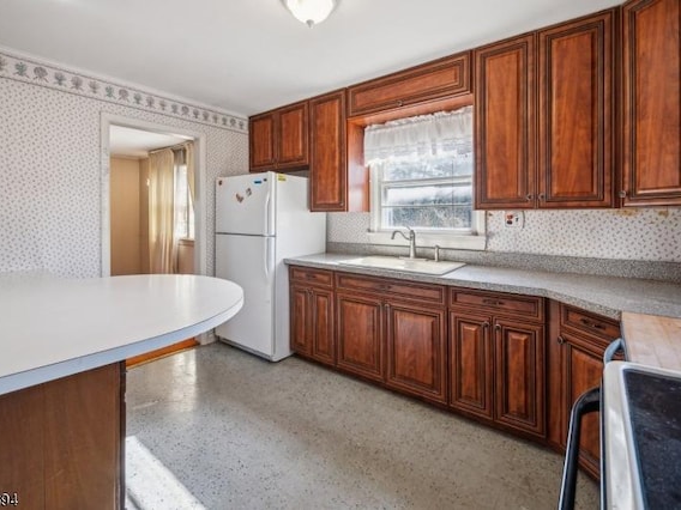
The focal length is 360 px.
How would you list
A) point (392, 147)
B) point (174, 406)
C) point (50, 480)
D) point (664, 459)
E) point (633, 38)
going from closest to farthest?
point (664, 459) → point (50, 480) → point (633, 38) → point (174, 406) → point (392, 147)

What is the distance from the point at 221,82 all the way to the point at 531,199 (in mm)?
2458

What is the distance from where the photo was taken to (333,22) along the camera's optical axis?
2025 millimetres

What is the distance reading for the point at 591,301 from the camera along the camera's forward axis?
1.62m

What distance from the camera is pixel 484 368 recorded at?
83.7 inches

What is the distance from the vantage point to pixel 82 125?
270 cm

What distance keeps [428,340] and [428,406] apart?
17.9 inches

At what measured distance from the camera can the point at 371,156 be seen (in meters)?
3.07

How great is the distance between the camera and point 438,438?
206 cm

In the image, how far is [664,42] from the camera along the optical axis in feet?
5.37

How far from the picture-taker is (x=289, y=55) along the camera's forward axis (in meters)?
2.43

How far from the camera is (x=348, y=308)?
110 inches

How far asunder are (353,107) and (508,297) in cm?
190

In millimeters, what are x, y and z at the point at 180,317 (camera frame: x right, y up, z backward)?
(-494, -194, -1105)

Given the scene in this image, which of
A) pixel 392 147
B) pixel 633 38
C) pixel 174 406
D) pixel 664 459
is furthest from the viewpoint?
pixel 392 147

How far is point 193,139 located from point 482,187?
266 centimetres

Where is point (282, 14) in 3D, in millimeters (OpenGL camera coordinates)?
(-316, 1305, -1953)

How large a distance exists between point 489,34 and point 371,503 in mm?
2598

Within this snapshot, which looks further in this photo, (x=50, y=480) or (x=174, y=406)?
(x=174, y=406)

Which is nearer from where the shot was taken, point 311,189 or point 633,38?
point 633,38

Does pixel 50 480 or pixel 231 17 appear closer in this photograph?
pixel 50 480

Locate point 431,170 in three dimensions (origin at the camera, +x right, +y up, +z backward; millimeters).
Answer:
(746, 697, -2978)

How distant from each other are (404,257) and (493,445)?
1.48m
